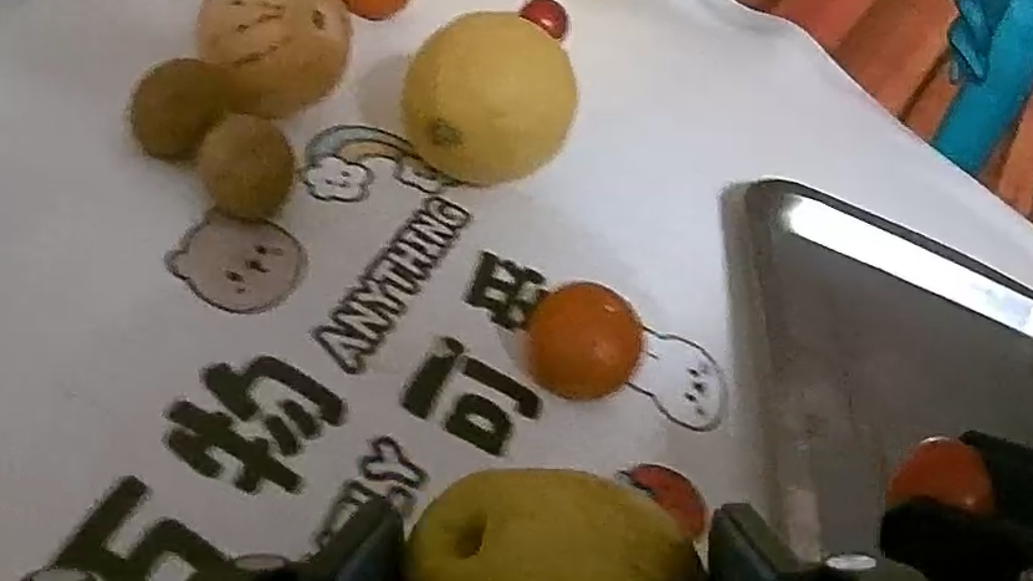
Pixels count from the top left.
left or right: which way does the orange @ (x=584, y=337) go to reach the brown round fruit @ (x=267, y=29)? left
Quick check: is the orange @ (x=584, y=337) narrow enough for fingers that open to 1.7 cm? no
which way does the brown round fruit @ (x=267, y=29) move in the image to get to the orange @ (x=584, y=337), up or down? down
